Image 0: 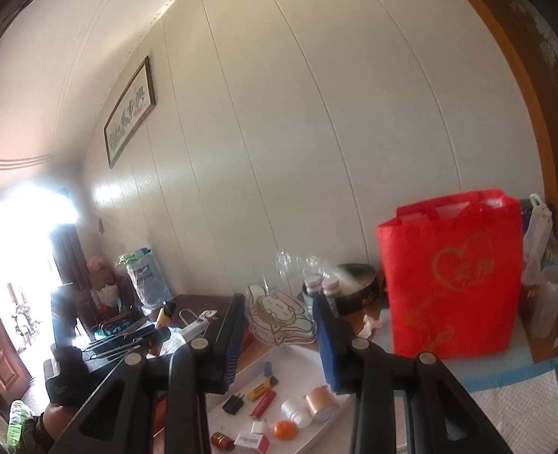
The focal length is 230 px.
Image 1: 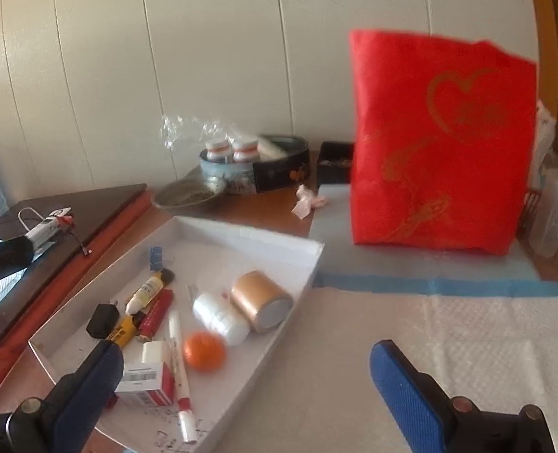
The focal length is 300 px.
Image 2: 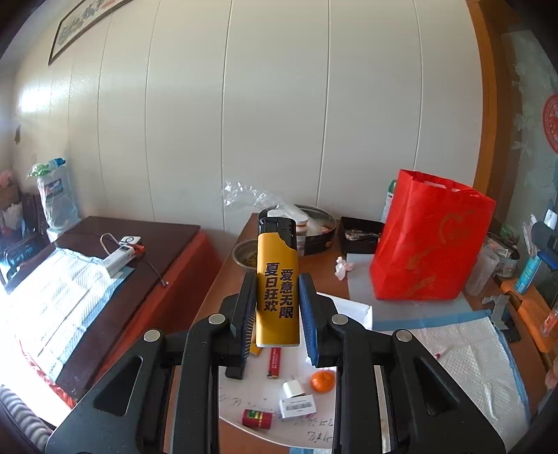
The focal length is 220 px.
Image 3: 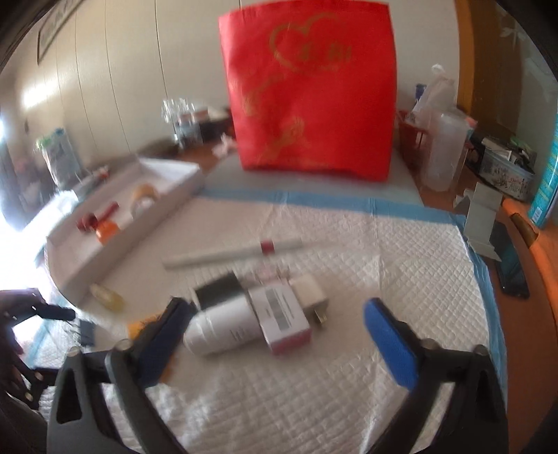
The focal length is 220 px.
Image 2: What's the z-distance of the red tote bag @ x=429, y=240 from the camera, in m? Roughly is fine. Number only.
0.37
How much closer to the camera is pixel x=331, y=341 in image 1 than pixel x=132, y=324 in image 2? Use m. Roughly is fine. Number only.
0.14
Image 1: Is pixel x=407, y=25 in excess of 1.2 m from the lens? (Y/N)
N
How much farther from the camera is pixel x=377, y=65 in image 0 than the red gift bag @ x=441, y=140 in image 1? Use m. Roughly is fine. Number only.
0.29
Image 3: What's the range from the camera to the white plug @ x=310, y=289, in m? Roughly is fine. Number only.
0.17
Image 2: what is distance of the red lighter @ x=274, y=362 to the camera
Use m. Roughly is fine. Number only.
0.31
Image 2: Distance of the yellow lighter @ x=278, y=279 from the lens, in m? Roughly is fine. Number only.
0.12
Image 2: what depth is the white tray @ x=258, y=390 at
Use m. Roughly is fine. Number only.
0.27
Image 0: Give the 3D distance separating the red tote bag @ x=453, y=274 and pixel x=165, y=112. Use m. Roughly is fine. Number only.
1.56
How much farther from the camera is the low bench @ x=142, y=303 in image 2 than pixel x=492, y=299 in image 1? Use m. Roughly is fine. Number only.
0.19
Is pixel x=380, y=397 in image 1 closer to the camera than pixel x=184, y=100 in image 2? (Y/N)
Y
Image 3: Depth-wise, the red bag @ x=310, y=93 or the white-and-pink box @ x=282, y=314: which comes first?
white-and-pink box
